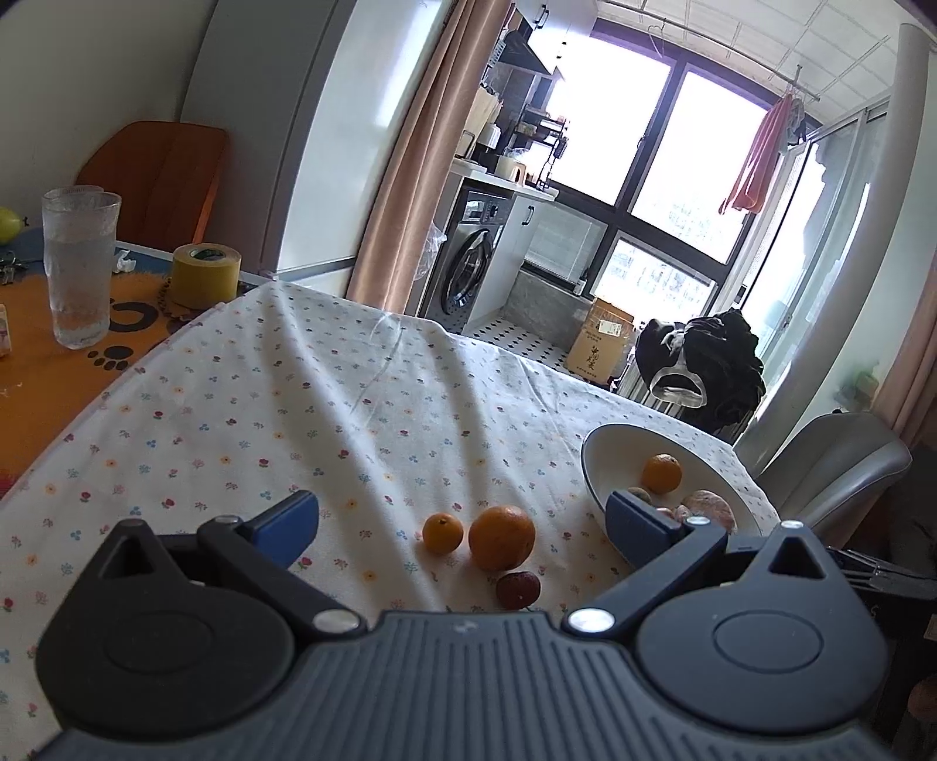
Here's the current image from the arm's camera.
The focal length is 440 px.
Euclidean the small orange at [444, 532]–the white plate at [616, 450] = 21.1 cm
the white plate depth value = 38.9 cm
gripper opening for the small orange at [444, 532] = 2.5 cm
